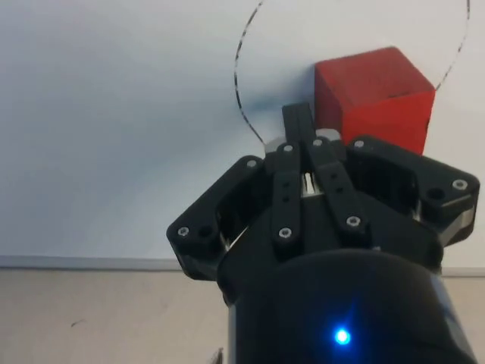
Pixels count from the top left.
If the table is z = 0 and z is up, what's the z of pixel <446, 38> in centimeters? About 0.0 centimetres
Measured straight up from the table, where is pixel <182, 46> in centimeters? About 0.0 centimetres
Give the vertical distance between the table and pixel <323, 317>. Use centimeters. About 18.8 centimetres
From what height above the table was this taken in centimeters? About 24.0 centimetres
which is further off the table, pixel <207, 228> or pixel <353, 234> Pixel <353, 234>
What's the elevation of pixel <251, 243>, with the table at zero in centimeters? About 14.8 centimetres
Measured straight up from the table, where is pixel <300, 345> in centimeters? About 19.3 centimetres
